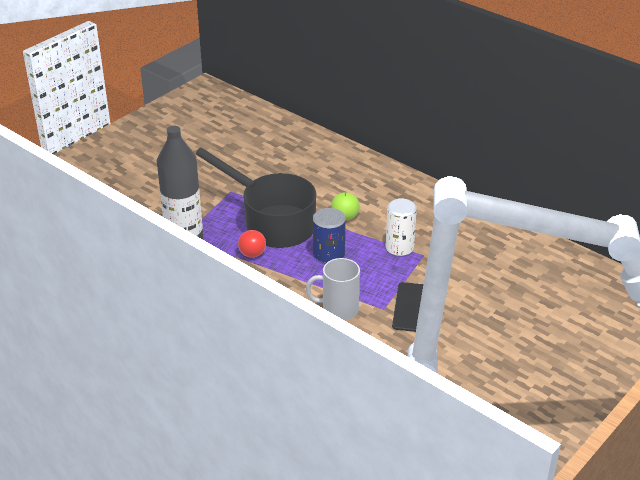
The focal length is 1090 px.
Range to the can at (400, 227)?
8.1 ft
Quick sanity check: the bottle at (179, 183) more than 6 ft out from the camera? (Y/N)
Y
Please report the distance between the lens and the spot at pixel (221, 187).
9.0 ft
